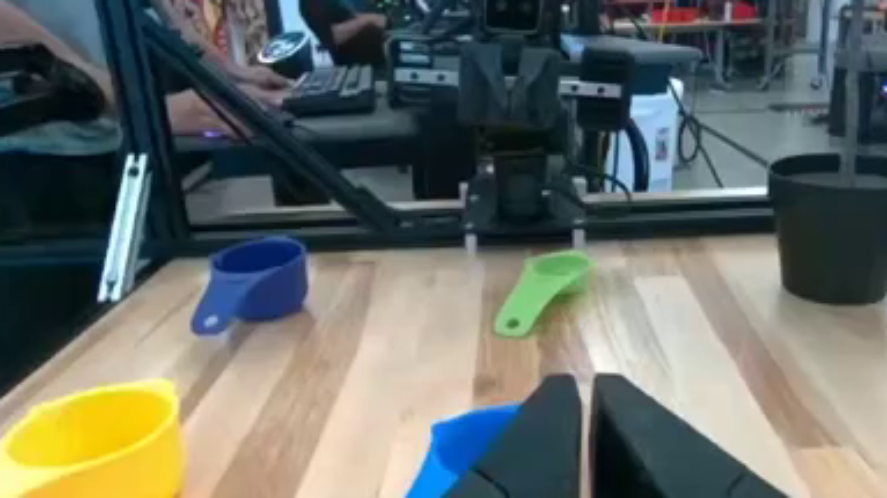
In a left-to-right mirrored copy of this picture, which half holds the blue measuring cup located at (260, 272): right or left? Right
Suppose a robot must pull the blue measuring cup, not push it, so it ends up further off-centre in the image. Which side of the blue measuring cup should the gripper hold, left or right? Left
